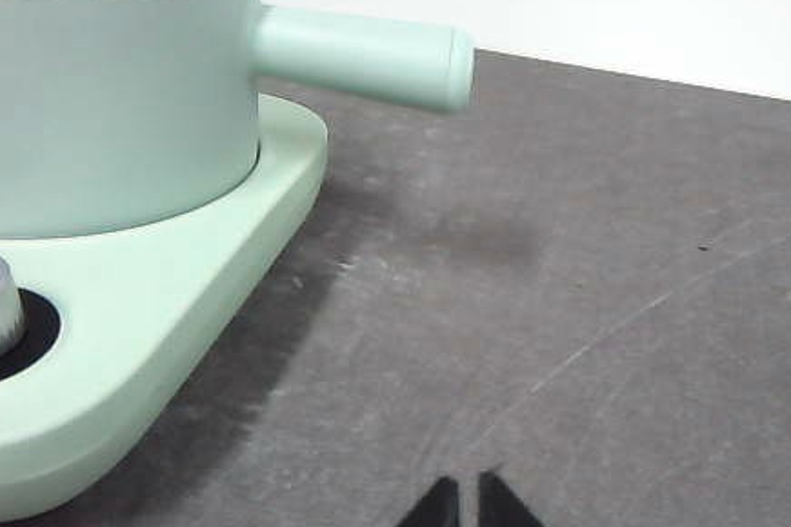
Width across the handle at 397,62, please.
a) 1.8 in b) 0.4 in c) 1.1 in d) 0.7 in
c)
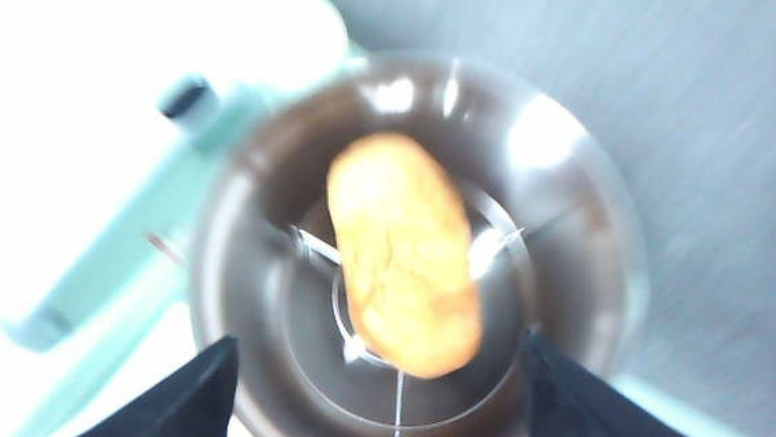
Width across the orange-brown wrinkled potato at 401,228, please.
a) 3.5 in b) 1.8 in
b)
